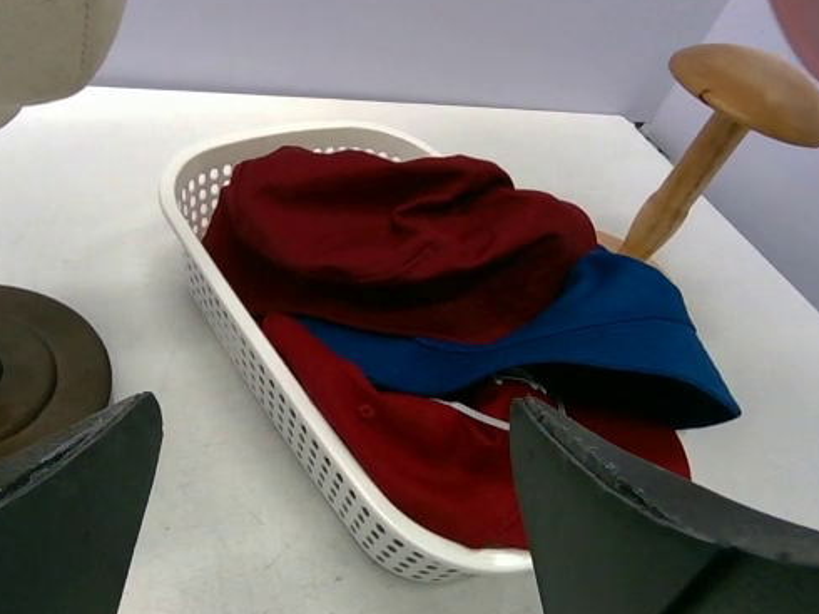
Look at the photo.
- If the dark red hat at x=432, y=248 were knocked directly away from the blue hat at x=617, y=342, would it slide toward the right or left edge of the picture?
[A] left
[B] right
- [A] left
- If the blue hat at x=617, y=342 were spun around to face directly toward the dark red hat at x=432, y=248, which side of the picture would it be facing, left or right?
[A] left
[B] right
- [A] left
